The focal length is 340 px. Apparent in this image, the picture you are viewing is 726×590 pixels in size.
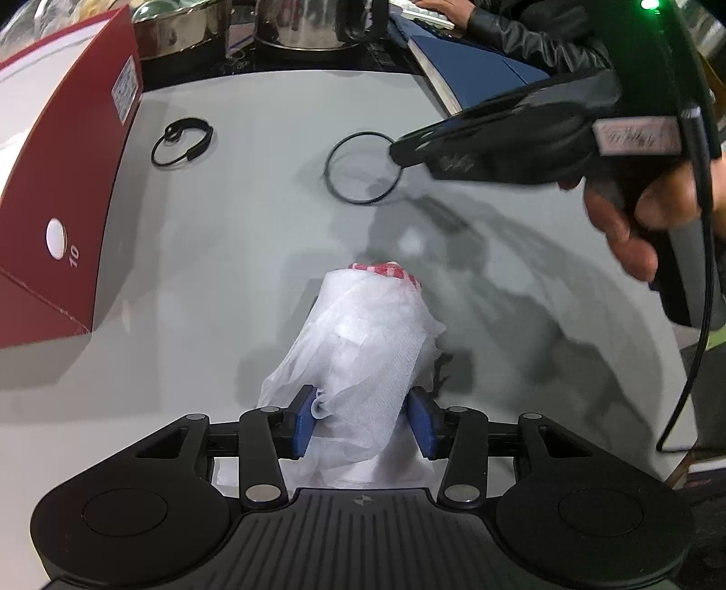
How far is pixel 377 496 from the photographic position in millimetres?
63

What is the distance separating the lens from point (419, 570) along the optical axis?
0.139 feet

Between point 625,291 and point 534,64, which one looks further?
point 534,64

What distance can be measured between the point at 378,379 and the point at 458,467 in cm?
7.5

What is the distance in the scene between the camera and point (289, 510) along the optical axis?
0.187 feet

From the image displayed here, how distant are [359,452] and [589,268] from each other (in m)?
0.25

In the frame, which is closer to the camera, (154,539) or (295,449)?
(154,539)

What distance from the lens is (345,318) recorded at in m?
0.15

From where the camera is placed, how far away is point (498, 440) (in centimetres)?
8.9

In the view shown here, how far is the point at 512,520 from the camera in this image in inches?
2.00

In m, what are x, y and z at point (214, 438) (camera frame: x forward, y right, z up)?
(0.088, -0.045, -0.035)

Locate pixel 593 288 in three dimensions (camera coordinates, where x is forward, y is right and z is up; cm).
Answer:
(24.6, 19.4, 2.4)

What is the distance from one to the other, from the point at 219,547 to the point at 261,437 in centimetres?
4.1

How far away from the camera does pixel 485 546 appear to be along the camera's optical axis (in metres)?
0.05

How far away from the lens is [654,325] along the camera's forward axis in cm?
25.4

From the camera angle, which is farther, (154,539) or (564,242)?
(564,242)

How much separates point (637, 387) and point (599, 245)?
0.14 m

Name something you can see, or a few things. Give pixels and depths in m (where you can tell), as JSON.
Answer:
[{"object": "rolled white plastic shopping bag", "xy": [368, 345], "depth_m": 0.149}, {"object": "blue notebook", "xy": [472, 73]}, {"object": "band", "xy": [363, 168]}, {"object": "grey table", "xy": [254, 236]}, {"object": "red shoe box", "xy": [59, 204]}]
